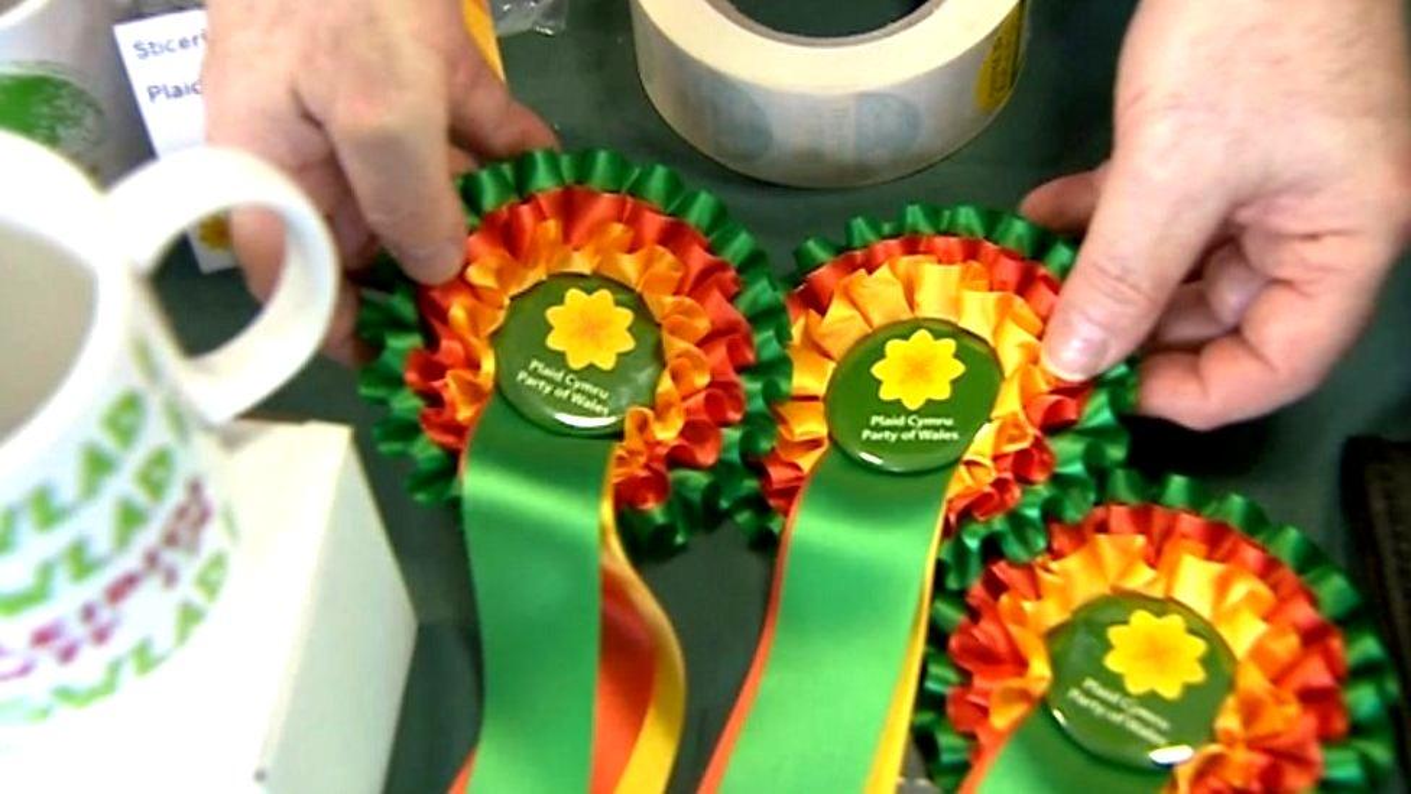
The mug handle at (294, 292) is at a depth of fifty-eight centimetres.
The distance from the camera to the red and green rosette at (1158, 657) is sixty-six centimetres.
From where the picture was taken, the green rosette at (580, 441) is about sixty-eight centimetres away.
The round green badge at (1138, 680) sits sixty-five centimetres from the camera.
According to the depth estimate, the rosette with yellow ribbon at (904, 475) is sixty-eight centimetres from the camera.
